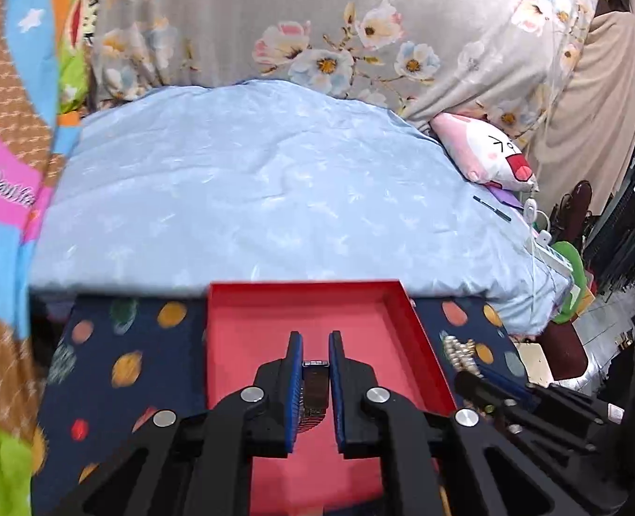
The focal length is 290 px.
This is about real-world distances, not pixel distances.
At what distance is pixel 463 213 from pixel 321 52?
0.694m

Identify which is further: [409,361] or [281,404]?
[409,361]

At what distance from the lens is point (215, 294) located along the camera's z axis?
313 millimetres

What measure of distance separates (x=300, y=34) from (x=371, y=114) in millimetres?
386

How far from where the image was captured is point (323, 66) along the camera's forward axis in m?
0.845

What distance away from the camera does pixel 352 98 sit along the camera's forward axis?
963 millimetres

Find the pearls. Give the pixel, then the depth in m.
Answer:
[457,348], 0.373 m

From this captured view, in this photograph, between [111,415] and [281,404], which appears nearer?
[281,404]

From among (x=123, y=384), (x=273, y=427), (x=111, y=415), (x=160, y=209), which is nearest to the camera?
(x=273, y=427)

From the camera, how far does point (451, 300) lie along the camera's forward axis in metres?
0.444

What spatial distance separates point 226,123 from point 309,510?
795mm

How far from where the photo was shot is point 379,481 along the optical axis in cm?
22.4

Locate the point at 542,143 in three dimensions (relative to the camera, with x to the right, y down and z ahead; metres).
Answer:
(0.967, -0.499, 0.888)

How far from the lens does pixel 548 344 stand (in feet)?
2.785

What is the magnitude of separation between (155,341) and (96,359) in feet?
0.266

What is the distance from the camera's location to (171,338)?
0.294 meters

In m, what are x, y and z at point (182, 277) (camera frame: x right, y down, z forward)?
(-0.161, 0.023, 0.316)

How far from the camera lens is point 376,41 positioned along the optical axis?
759 mm

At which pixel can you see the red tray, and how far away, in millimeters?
(267, 334), 329 millimeters

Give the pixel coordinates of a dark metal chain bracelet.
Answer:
(315, 389)
